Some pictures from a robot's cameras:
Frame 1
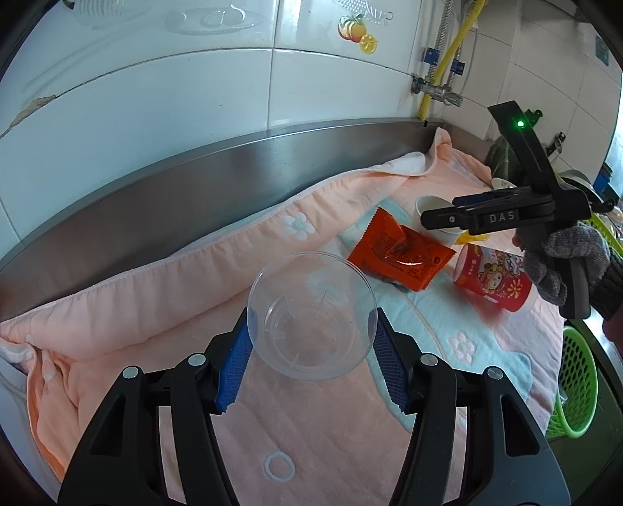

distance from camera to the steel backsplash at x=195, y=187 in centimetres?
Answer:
The steel backsplash at x=195, y=187 sits about 22.2 centimeters away.
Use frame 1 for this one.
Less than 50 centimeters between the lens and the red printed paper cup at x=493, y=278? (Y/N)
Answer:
Y
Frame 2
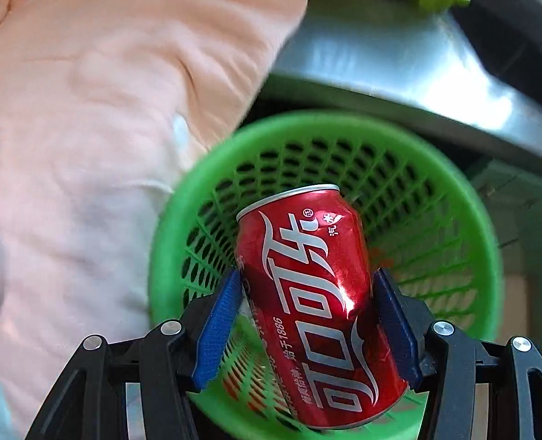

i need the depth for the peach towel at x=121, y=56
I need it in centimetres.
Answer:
Its depth is about 17.8 centimeters.
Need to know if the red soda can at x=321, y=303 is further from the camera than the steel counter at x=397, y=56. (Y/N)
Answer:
N
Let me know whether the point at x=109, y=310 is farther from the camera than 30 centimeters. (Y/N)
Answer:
N
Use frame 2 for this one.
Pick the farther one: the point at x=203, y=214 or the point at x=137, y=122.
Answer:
The point at x=203, y=214 sits farther back.
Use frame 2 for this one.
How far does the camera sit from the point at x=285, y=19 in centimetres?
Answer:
Approximately 20.7 centimeters.
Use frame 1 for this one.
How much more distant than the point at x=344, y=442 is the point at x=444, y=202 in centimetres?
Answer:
The point at x=444, y=202 is farther by 11.9 centimeters.
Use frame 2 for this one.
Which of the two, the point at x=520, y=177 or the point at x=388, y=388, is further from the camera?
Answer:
Looks like the point at x=520, y=177.
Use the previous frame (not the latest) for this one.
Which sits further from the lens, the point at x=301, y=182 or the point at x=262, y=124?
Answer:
The point at x=301, y=182 lies farther out.
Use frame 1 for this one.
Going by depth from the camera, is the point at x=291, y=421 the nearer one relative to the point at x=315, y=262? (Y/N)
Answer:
N
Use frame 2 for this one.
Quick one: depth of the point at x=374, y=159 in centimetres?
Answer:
The depth is 25.2 centimeters.
